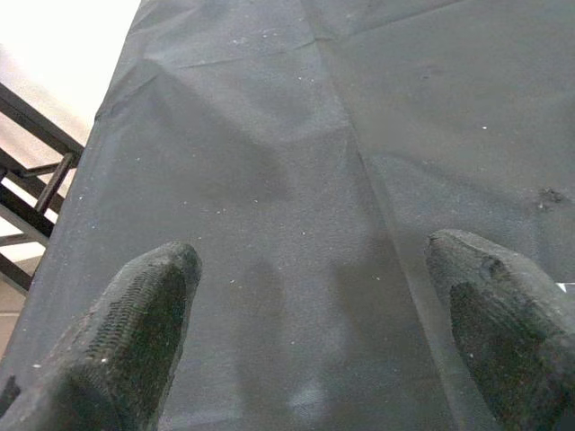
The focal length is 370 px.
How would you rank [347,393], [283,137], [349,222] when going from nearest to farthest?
1. [347,393]
2. [349,222]
3. [283,137]

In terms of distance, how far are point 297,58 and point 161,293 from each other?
21.8cm

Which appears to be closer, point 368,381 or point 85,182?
point 368,381

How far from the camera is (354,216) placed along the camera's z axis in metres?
0.175

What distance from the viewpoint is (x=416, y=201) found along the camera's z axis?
169mm

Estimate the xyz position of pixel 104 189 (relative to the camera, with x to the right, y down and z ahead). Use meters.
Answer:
(-0.119, -0.016, 0.232)

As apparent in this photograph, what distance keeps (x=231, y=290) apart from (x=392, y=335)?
0.249ft

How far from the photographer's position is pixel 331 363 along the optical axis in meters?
0.143

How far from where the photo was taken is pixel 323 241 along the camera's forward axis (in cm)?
17.3

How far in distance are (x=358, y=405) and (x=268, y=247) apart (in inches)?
3.18

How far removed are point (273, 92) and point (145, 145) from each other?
9.3cm

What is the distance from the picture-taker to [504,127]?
173 millimetres

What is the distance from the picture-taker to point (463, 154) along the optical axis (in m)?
0.171

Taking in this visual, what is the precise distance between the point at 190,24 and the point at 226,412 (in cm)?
31.3

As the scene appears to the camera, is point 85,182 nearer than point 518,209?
No

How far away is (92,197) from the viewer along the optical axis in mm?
231

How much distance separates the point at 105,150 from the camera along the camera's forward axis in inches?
10.01

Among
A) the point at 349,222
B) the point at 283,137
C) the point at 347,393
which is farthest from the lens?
the point at 283,137

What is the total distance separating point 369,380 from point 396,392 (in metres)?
0.010

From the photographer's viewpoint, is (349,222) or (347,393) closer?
(347,393)

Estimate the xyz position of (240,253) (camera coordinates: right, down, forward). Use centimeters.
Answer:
(-2.6, 2.0, 18.3)

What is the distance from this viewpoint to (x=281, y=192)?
0.196 metres

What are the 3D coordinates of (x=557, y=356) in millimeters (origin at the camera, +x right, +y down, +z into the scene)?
(43, 23, 58)
